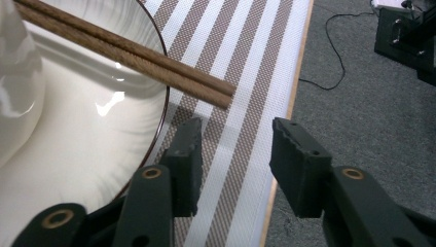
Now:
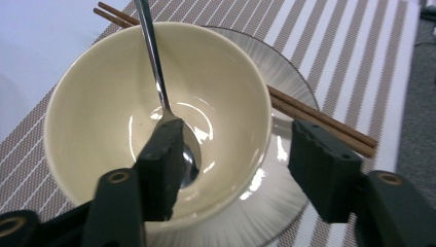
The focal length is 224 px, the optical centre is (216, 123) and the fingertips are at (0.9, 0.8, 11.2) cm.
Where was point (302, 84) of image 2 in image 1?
[147, 22]
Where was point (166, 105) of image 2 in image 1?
out of view
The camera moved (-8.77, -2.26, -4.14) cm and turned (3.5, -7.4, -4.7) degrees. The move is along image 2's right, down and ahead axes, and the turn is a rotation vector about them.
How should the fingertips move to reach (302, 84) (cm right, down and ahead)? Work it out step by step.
Match in image 1: (147, 22)
Lens distortion: small
Corrected for the turn = (147, 22) rotated by (-3.5, 7.4, 4.7) degrees = (186, 37)
Disparity in x = 186 - 302 = -116 px
Pixels from centre = 186 - 216 = -30 px
Depth = (focal length · move right - pixels from centre · move ahead) / disparity = (224 · (-8.77) - (-30) · (-4.14)) / (-116) = (-1964.48 - 124.2) / (-116) = -2088.68 / (-116) = 18.0 cm
Right of the camera = (x - centre x) · depth / focal length = (302 - 216) · 18.0 / 224 = 6.9 cm
Down from the camera = (y - centre y) · depth / focal length = (84 - 123) · 18.0 / 224 = -3.1 cm
From the fingertips = (right, down, depth) - fingertips = (6.9, -3.1, 18.0) - (0.9, 0.8, 11.2) = (6.0, -3.9, 6.8) cm
Between the fingers? no
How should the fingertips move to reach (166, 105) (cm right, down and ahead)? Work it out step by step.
Match in image 1: out of view, so can't triangulate
Depth by eye ≈ 15.1 cm
Right of the camera = (x - centre x) · depth / focal length = (166 - 216) · 15.1 / 224 = -3.4 cm
Down from the camera = (y - centre y) · depth / focal length = (105 - 123) · 15.1 / 224 = -1.2 cm
From the fingertips = (right, down, depth) - fingertips = (-3.4, -1.2, 15.1) - (0.9, 0.8, 11.2) = (-4.3, -2.0, 3.9) cm
Between the fingers? no
